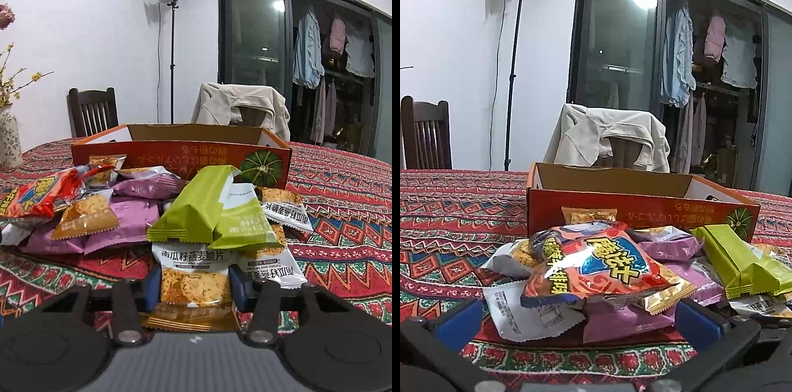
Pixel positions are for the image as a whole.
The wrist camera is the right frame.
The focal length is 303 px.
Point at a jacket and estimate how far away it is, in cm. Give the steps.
Position in the image: (605, 135)
Opposite edges: (553, 134), (667, 141)
Span in the image = sqrt((667 - 553)**2 + (141 - 134)**2) = 114 px
Physical span ~ 53.2 cm
Depth = focal length * physical span / span in the image = 303 * 53.2 / 114 = 141.4 cm
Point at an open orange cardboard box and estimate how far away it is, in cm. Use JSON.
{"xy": [642, 203], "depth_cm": 35.5}
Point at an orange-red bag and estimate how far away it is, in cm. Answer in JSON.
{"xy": [602, 268], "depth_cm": 20.5}
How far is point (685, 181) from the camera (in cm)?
59.0
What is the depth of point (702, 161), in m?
3.718
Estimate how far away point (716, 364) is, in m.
0.067
